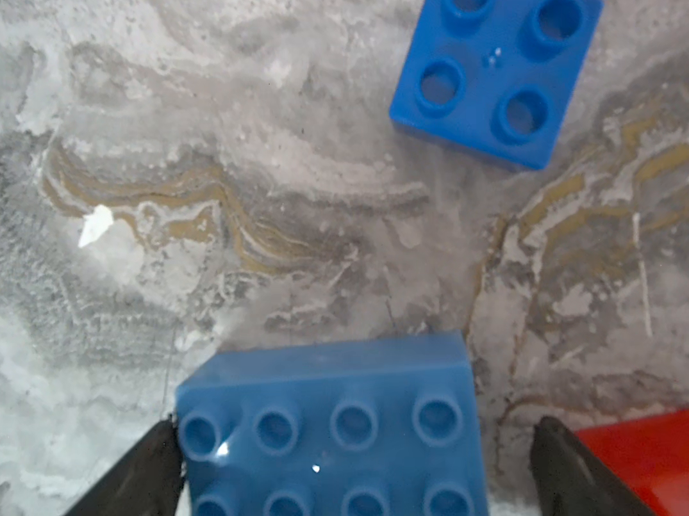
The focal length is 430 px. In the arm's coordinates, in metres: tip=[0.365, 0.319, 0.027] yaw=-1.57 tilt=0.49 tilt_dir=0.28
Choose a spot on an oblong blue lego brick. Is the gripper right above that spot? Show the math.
Oblong blue lego brick: at (381, 380)
Spot straight below the gripper: (362, 446)
Gap right in the picture ≈ 0.006 m
Gap up in the picture ≈ 0.018 m
Picture right, in the arm's axes = (cos(yaw), sin(yaw)) = (cos(-1.57), sin(-1.57)) = (0.001, -1.000)
Picture up, in the arm's axes = (-sin(yaw), cos(yaw)) = (1.000, 0.001)
Move = gap right * picture right + gap up * picture up = 0.006 * (0.001, -1.000) + 0.018 * (1.000, 0.001) = (0.018, -0.006) m
Goal = tip + move = (0.365, 0.319) + (0.018, -0.006) = (0.383, 0.313) m
Length of the move = sqrt(0.018^2 + (-0.006)^2) = 0.019 m
Lined up (within 0.02 m)? 0.019 < 0.02, so yes
